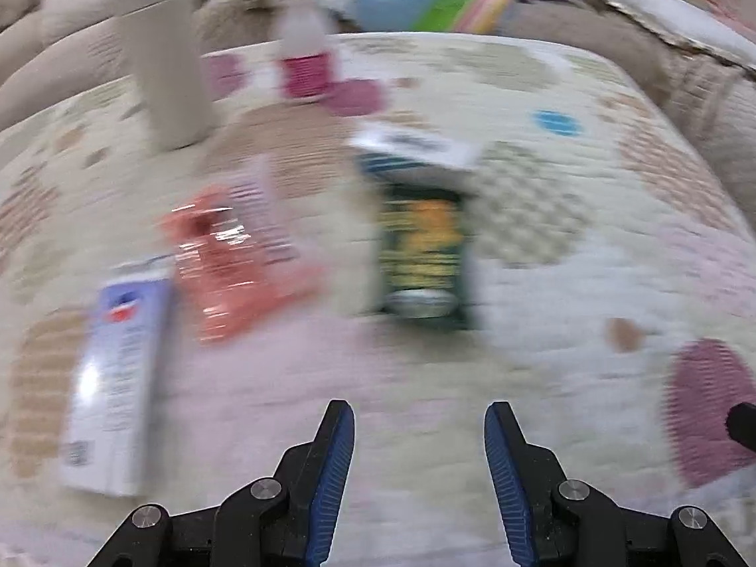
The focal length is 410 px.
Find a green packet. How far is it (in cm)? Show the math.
Pixel: (421, 222)
Endpoints: (379, 258), (463, 255)
Apparent span = √((463 − 379)² + (258 − 255)²) = 84 px
True span ≈ 4.3 cm
Distance from the camera = focal length × true span / apparent span = 410 × 4.3 / 84 = 21.0 cm
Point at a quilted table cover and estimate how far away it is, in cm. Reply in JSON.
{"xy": [631, 309], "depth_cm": 21.4}
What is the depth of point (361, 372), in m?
0.18
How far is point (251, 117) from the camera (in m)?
0.28
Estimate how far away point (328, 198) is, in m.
0.24
